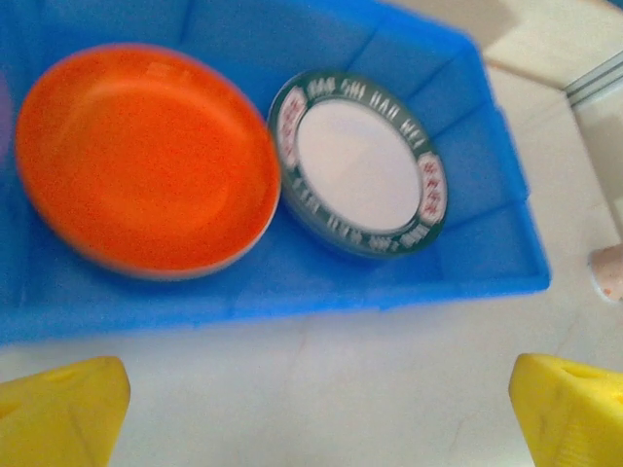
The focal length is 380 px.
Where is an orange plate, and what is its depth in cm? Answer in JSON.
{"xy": [147, 157], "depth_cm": 24.3}
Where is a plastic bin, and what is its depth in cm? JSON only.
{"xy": [487, 244], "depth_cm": 32.8}
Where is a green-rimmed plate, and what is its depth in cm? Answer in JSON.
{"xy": [357, 163], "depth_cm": 34.4}
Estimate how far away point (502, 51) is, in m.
0.553
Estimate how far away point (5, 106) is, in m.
0.184
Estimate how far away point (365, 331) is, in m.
0.314
